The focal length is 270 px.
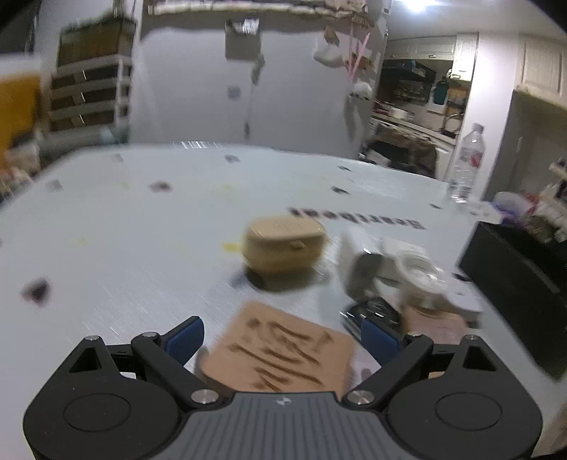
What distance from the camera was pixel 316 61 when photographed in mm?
927

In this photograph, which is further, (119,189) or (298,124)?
(298,124)

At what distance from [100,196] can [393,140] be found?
4.159ft

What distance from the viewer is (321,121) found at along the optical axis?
1.111m

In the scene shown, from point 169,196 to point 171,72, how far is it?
944 mm

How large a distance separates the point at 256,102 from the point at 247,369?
3.811 feet

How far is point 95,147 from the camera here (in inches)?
27.73

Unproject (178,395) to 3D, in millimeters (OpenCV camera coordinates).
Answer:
(-28, 37, 61)

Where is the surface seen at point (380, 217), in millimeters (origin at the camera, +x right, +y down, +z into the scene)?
(144, -60, 372)

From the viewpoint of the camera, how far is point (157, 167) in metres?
0.413

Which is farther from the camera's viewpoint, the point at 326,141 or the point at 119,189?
the point at 326,141

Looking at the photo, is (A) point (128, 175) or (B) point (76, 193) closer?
(B) point (76, 193)

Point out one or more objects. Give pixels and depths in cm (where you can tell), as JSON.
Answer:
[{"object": "smartwatch", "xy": [372, 311]}, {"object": "black box", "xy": [514, 283]}, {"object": "tan earbud case", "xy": [284, 248], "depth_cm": 20.7}, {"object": "carved wooden tile", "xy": [284, 350], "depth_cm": 14.2}, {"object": "white charger plug", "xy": [358, 272], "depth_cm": 21.1}, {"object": "round white lamp", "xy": [422, 272], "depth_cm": 21.1}]

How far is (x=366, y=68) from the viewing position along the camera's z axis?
3.151 feet

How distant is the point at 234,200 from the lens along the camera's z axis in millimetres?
338

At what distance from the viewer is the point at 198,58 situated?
841mm

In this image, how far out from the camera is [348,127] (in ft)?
3.776

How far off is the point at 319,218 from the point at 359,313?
17.2 cm
